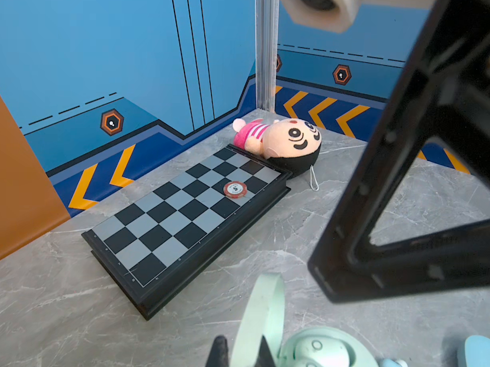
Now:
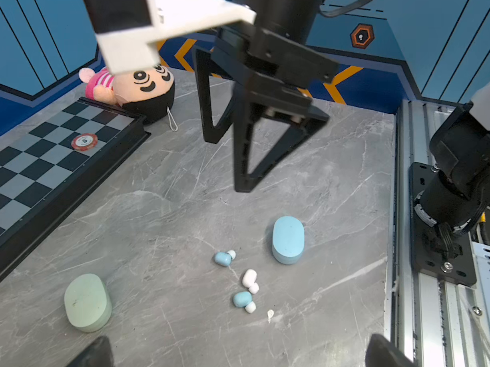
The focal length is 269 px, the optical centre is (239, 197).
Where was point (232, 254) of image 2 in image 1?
[403, 366]
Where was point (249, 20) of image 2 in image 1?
moved
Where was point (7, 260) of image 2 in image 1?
[161, 297]
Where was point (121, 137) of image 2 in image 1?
[268, 191]
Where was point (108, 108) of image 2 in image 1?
[255, 158]
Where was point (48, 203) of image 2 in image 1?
[202, 246]
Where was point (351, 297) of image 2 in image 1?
out of view
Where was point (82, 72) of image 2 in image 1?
[235, 121]
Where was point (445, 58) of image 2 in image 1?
out of view
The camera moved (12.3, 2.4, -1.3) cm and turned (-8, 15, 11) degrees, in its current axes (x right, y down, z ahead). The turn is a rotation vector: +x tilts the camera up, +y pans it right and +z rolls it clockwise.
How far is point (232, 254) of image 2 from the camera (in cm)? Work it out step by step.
Same point in image 1: (403, 366)
Lens distortion: small, but non-square pixels can throw off triangulation
Depth: about 34.6 cm
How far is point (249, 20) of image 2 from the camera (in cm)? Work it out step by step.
Same point in image 1: it moved, so can't triangulate
Depth: about 16.5 cm
